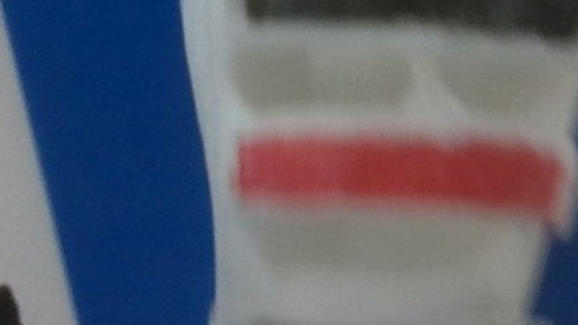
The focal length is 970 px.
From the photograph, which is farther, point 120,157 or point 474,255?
point 120,157

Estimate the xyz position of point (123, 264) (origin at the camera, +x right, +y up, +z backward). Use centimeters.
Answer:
(-3.1, -1.9, -18.4)

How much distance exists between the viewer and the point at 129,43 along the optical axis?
159 mm

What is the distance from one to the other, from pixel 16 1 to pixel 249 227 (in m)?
0.052

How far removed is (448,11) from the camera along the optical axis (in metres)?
0.139

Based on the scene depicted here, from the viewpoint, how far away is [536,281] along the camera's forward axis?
197mm

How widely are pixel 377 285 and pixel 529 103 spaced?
36 millimetres

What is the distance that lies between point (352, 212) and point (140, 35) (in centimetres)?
4.6

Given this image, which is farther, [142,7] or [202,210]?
[202,210]

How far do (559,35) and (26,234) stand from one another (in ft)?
0.328

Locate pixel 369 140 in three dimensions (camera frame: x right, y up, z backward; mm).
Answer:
(12, 3, -141)

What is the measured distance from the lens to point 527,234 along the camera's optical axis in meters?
0.150

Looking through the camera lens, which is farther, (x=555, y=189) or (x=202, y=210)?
(x=202, y=210)

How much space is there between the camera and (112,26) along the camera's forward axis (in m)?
0.158

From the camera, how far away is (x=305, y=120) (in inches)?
5.59

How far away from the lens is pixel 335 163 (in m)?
0.142

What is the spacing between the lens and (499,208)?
5.78 inches

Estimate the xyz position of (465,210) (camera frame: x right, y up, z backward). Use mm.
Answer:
(27, -7, -146)

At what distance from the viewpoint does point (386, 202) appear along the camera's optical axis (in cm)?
14.4

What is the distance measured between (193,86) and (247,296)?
1.40 inches

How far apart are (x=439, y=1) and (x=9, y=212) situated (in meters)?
0.087
